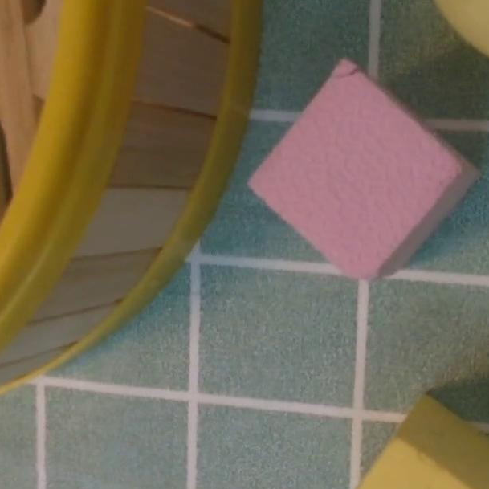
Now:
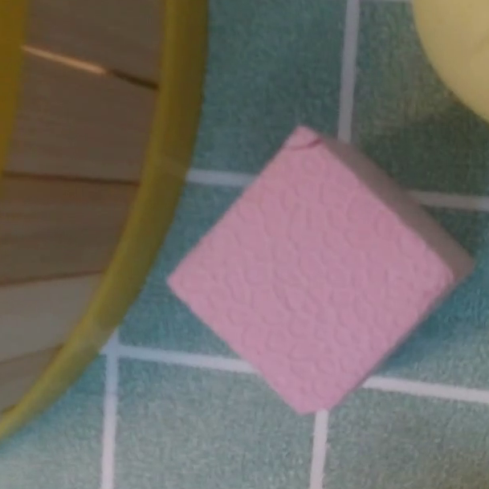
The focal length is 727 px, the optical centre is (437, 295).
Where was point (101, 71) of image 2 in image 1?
[191, 26]
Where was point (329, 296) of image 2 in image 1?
[369, 188]
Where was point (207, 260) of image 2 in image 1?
[277, 165]
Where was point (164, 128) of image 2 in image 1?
[233, 73]
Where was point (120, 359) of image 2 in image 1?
[202, 265]
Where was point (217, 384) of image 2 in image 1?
[278, 282]
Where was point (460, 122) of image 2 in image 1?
[464, 61]
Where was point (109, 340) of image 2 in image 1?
[193, 250]
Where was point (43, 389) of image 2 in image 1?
[144, 286]
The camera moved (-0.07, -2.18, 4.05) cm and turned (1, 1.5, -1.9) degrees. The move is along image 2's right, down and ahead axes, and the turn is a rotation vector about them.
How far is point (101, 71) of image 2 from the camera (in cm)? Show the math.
Match in image 1: (191, 26)
Lens distortion: small
Without the rotation = (191, 26) rotated by (-1, -1.5, 1.9) degrees = (180, 30)
Parallax in x = 180 − 101 = 79 px
Pixels from centre = 180 − 437 = -257 px
Depth = (focal length × move right − pixels from centre × move ahead) ÷ parallax = (727 × (-0.07) − (-257) × 4.05) ÷ 79 = (-50.89 − (-1040.85)) ÷ 79 = 989.96 ÷ 79 = 12.5 cm
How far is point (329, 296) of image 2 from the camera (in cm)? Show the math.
Match in image 1: (369, 188)
Lens distortion: small
Without the rotation = (369, 188) rotated by (-1, -1.5, 1.9) degrees = (353, 198)
Parallax in y = 198 − 296 = -98 px
Pixels from centre = 198 − 295 = -97 px
Depth = (focal length × move down − pixels from centre × move ahead) ÷ parallax = (727 × (-2.18) − (-97) × 4.05) ÷ (-98) = (-1584.86 − (-392.85)) ÷ (-98) = -1192.01 ÷ (-98) = 12.2 cm
